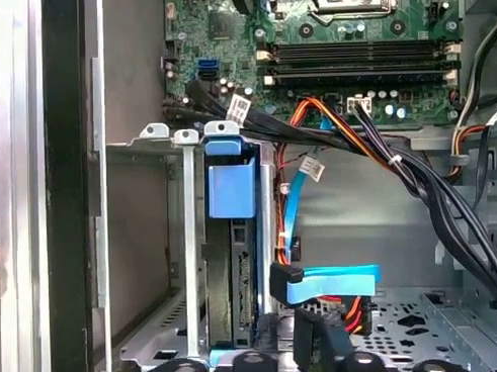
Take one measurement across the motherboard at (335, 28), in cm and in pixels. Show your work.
True span ≈ 24.4 cm
Edge pixels: (166, 28), (460, 28)
Apparent span = 460 - 166 = 294 px
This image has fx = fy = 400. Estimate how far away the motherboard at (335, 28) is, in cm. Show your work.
Distance = focal length * true span / apparent span = 400 * 24.4 / 294 = 33.2 cm
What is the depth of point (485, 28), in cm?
33.1
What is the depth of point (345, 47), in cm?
32.4
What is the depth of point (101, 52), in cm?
19.0
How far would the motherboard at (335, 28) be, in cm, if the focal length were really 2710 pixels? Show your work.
Distance = focal length * true span / apparent span = 2710 * 24.4 / 294 = 224.9 cm
